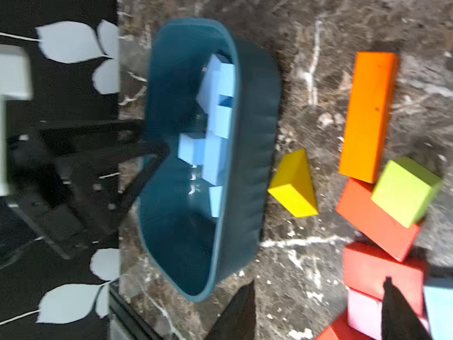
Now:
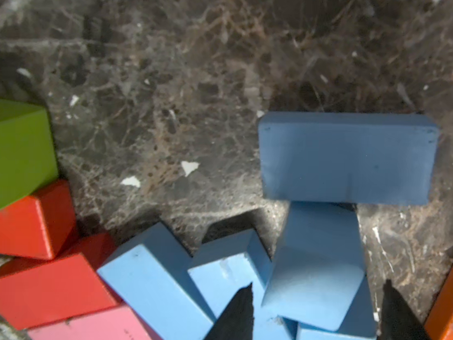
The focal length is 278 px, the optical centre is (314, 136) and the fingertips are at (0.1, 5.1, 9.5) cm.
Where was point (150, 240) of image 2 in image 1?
out of view
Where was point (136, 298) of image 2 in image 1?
[436, 321]
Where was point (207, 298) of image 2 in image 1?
out of view
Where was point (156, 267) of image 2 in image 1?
out of view
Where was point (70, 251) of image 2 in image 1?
[410, 264]
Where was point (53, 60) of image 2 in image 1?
out of view
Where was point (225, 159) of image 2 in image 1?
out of view
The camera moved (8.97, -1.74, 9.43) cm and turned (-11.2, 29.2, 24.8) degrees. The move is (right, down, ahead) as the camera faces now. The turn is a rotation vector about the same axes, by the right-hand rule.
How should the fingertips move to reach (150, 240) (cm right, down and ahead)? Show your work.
Match in image 1: out of view, so can't triangulate
Estimated depth ≈ 11.7 cm
Right of the camera ≈ -6.9 cm
Down from the camera ≈ 4.1 cm
From the fingertips = (right, down, depth) - fingertips = (-6.9, 4.1, 11.7) - (0.1, 5.1, 9.5) = (-7.0, -1.0, 2.2) cm
Between the fingers? no
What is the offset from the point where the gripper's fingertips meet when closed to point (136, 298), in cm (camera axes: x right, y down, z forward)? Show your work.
Match in image 1: (436, 321)
Lens distortion: small
Corrected for the turn = (436, 321) rotated by (11.2, -29.2, -24.8) degrees = (329, 209)
Shift in x = 329 - 136 = 193 px
Pixels from centre = 329 - 314 = 15 px
Depth = (focal length · move right - pixels from centre · move ahead) / shift = (278 · 8.97 - 15 · 9.43) / 193 = (2493.66 - 141.45) / 193 = 2352.21 / 193 = 12.2 cm
Right of the camera ≈ -7.9 cm
Down from the camera ≈ 6.6 cm
From the fingertips = (right, down, depth) - fingertips = (-7.9, 6.6, 12.2) - (0.1, 5.1, 9.5) = (-8.0, 1.5, 2.7) cm
Between the fingers? no
